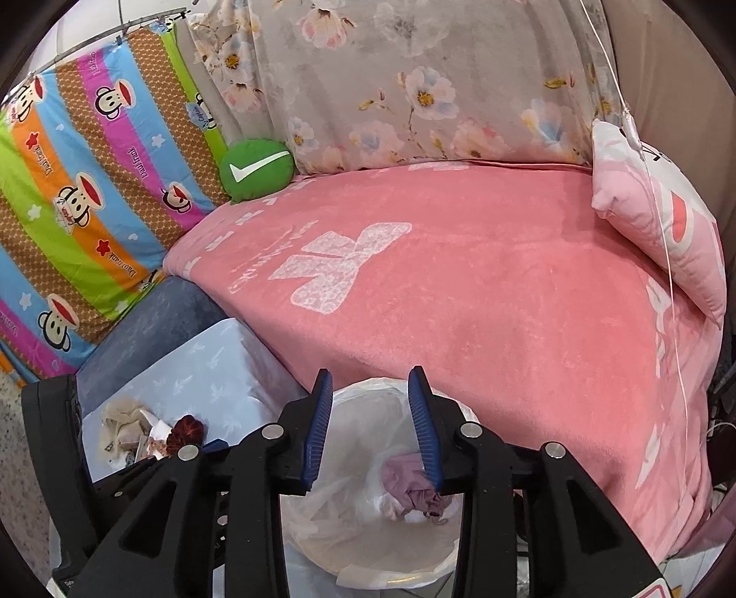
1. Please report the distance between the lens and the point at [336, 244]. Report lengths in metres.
0.584 m.
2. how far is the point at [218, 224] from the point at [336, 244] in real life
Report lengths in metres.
0.724 m.
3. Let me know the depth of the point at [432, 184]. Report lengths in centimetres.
67.9 cm.
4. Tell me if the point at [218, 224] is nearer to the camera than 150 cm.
Yes.
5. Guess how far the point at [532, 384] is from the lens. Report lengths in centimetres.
26.2 cm.
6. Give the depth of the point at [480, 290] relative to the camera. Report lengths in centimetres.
38.1 cm.
